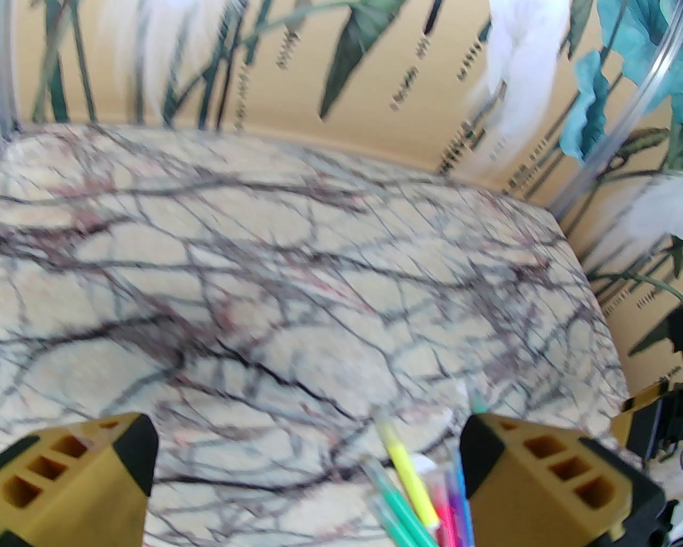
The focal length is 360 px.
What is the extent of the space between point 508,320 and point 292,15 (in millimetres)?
504

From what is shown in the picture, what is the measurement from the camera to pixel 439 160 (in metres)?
0.616

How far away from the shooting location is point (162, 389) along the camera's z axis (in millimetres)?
257

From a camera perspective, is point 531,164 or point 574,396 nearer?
point 574,396

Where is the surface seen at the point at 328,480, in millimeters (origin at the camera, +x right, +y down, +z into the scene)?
(16, 180, 254)

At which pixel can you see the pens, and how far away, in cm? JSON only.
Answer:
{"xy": [411, 497], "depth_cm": 25.1}

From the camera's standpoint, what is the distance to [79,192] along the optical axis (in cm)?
33.7

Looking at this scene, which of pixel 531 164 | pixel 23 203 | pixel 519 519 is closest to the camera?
pixel 519 519

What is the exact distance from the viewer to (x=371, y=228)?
0.450m

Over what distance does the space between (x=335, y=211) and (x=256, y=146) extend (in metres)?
0.148

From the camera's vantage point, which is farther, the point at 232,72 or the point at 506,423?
the point at 232,72

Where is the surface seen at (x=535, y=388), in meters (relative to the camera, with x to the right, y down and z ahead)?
(0.305, 0.170, 0.381)

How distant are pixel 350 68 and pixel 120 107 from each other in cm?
34.2

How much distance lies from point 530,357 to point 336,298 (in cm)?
29.9

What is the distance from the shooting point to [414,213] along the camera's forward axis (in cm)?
50.2

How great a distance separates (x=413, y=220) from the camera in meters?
0.492

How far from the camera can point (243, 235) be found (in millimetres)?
378

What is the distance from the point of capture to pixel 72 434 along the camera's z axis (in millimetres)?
67
